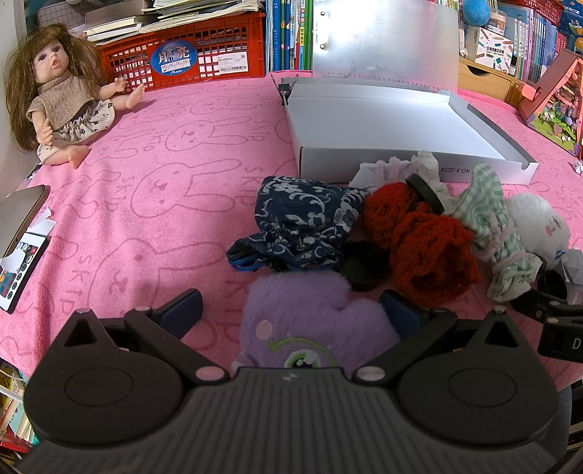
Which is nearest the camera out of the pink cloth at x=164, y=182 and the purple plush hat at x=310, y=321? The purple plush hat is the nearer one.
Which is nearest the camera out of the navy floral cloth at x=302, y=222 and the red crate at x=185, y=58? The navy floral cloth is the nearer one.
Which is nearest the camera out of the black round lid at x=362, y=260 and the open grey box at x=388, y=124? The black round lid is the nearer one.
